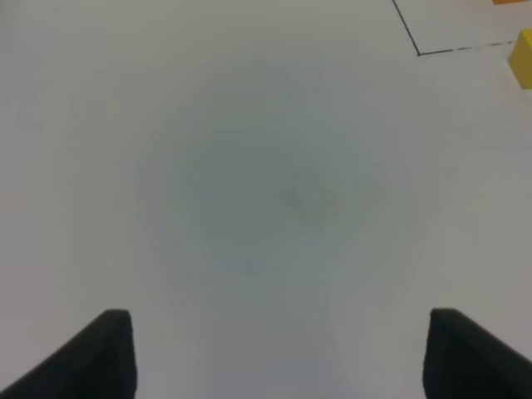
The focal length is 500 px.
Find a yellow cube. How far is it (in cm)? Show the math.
Location: (521, 54)
Edge pixels: (520, 31), (520, 86)
Span in pixels = 86 - 31 = 55 px
Real span ≈ 5.4 cm
Distance = focal length * real span / span in pixels = 500 * 5.4 / 55 = 49.1 cm
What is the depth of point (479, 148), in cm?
44.6
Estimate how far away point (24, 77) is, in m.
0.533
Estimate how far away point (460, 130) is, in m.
0.459
